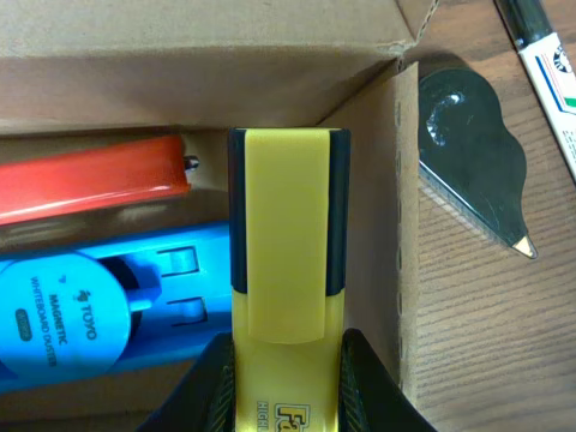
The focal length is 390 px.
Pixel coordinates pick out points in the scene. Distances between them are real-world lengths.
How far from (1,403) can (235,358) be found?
16.1cm

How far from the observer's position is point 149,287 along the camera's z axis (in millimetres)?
162

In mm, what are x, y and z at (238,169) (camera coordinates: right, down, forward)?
(-9, -9, 73)

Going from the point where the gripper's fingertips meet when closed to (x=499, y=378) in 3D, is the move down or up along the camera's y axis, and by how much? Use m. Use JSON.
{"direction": "down", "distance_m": 0.050}

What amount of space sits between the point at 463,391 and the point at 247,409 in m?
0.16

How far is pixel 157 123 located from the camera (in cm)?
14.4

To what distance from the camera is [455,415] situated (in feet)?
0.66

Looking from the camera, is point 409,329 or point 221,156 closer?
point 409,329

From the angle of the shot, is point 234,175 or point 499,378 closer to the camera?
point 234,175

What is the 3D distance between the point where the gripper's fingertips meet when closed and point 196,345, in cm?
7.5

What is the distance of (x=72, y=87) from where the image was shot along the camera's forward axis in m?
0.10

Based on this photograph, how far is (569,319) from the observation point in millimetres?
202

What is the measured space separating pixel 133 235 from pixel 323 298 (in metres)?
0.11

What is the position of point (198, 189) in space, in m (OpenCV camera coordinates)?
(-0.040, -0.012, 0.172)

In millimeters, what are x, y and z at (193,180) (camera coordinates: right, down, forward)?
(-42, -16, 171)

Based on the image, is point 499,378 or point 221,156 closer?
point 221,156

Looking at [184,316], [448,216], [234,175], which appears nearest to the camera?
[234,175]

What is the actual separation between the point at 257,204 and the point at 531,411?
0.21 m

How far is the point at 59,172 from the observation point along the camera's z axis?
0.437 ft

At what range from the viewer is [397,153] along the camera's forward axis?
8.2 cm

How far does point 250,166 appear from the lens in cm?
7.2

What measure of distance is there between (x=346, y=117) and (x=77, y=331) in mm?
126

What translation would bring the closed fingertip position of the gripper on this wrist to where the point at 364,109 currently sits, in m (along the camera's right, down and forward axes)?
(0.023, -0.061, 0.005)

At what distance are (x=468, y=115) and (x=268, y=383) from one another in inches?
5.61

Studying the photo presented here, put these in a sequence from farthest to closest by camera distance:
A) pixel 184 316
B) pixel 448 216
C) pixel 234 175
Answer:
pixel 448 216 → pixel 184 316 → pixel 234 175

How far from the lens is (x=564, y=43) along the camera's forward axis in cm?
18.6

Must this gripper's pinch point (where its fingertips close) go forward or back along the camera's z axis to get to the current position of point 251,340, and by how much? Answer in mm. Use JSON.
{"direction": "back", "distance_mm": 17}
